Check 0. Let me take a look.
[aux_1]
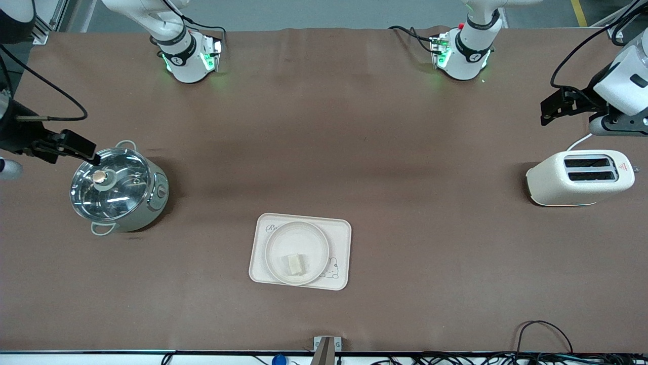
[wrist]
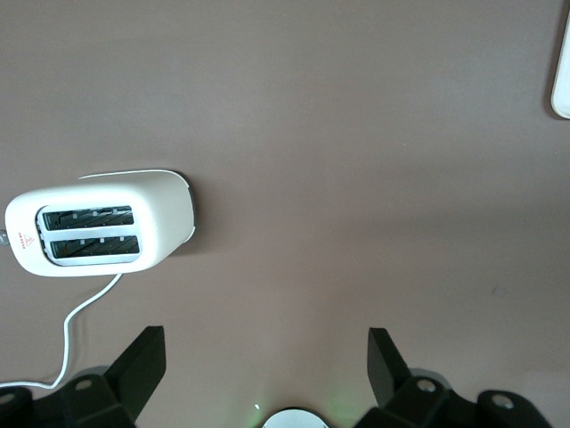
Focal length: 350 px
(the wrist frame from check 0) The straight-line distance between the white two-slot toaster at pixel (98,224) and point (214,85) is 285 millimeters.
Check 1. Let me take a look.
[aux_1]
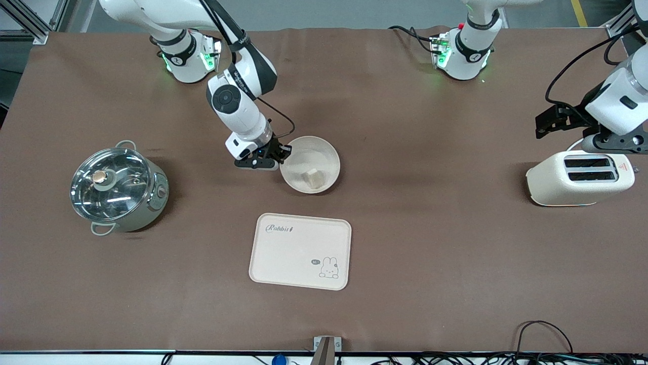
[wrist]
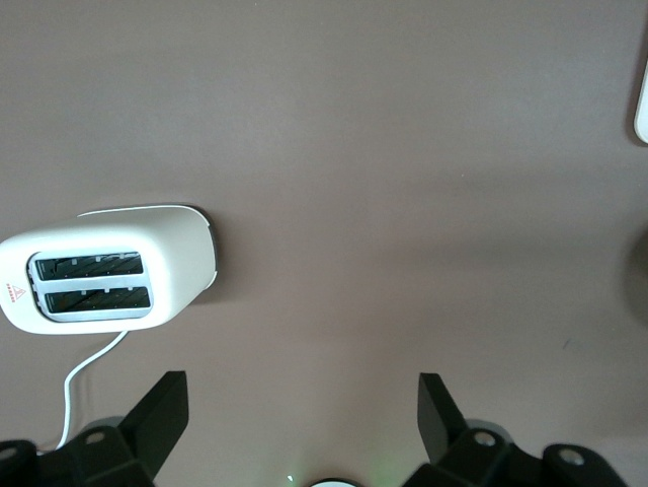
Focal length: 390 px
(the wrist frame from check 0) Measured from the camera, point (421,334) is 658 millimeters away.
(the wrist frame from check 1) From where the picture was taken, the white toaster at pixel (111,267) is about 497 millimeters away.
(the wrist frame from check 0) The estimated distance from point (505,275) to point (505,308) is 68 millimeters.
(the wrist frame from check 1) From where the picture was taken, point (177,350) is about 649 millimeters away.
